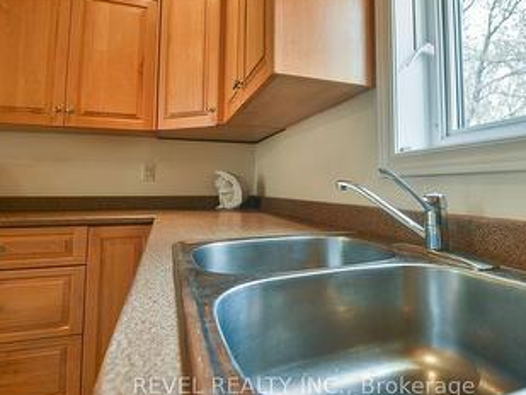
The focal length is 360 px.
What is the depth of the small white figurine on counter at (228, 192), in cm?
219.9
